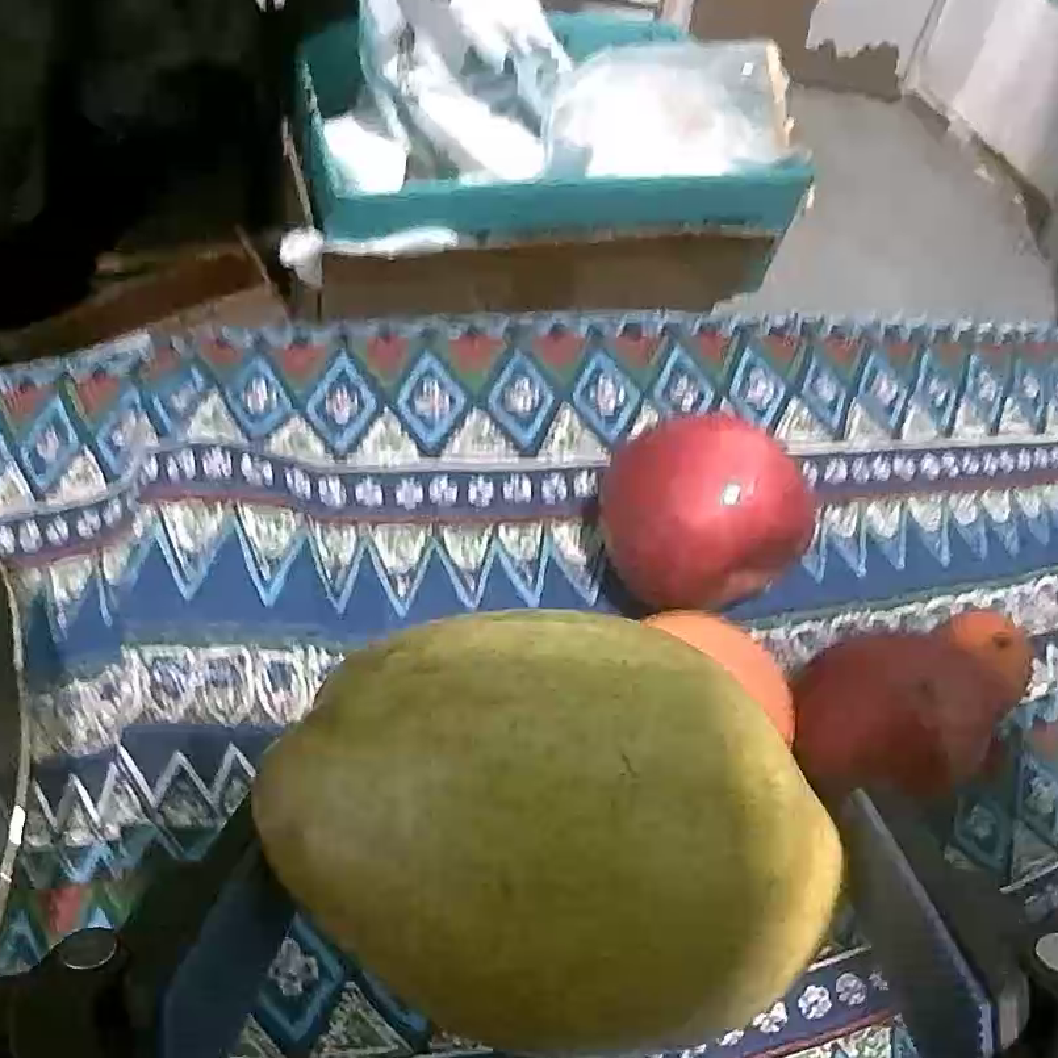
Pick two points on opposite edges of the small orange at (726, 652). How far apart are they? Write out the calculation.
Physical span ≈ 4.7 cm
Edge pixels: (675, 610), (793, 709)
Span in the image = √((793 - 675)² + (709 - 610)²) = 154 px
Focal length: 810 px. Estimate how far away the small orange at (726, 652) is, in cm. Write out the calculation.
Depth = focal length · physical span / span in the image = 810 · 4.7 / 154 = 24.7 cm
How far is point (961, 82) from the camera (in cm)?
144.2
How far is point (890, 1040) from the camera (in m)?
0.22
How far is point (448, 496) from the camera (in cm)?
30.0
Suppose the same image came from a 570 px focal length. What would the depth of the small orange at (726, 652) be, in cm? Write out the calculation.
Depth = focal length · physical span / span in the image = 570 · 4.7 / 154 = 17.4 cm
